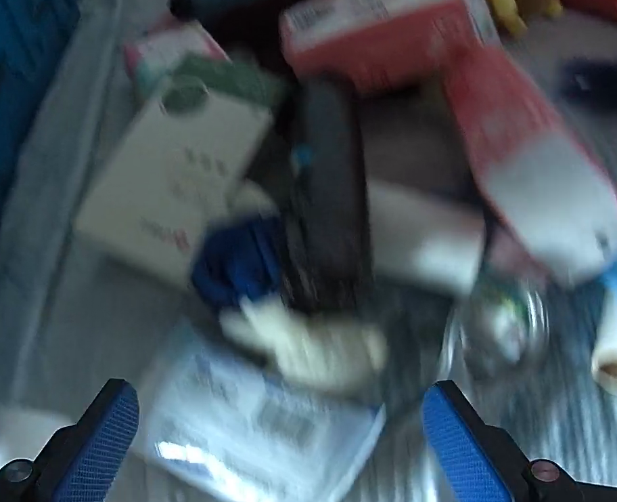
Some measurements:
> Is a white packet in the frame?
yes
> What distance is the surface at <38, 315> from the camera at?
218 mm
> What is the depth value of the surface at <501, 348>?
178 mm
